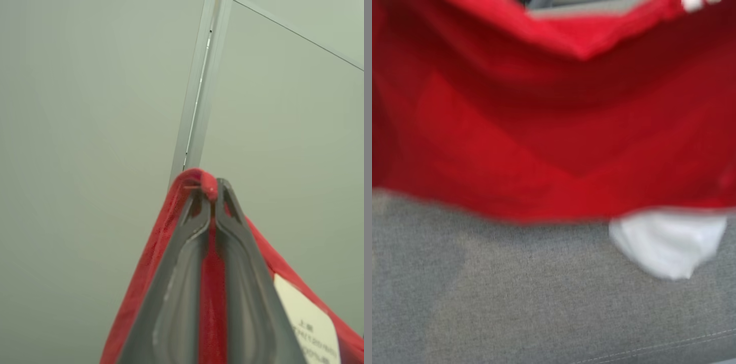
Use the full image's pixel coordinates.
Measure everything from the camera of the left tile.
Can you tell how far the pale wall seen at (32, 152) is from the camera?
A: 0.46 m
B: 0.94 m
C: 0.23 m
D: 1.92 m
A
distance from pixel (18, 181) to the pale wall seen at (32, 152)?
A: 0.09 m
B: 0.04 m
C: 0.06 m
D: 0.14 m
C
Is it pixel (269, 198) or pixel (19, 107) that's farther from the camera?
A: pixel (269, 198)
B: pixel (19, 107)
A
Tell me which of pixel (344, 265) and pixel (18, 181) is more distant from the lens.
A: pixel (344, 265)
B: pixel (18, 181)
A
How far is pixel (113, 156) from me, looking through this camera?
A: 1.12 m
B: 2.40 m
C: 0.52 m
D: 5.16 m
C
